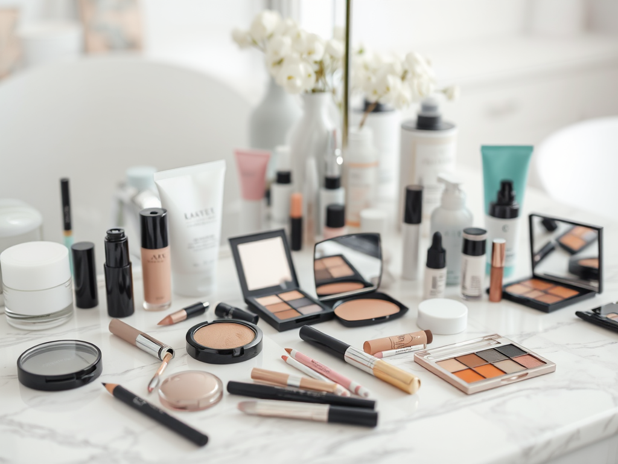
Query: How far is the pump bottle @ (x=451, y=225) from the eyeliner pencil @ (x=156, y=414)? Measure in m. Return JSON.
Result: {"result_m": 0.401}
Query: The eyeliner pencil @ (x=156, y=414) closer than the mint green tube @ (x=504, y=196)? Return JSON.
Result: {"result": true}
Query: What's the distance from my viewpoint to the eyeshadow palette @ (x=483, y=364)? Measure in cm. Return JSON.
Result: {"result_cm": 96.6}
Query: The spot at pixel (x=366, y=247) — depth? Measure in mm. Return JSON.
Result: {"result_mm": 1126}
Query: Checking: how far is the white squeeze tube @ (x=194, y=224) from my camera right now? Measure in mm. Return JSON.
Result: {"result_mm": 1079}
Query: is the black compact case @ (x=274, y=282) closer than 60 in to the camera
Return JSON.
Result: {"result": true}
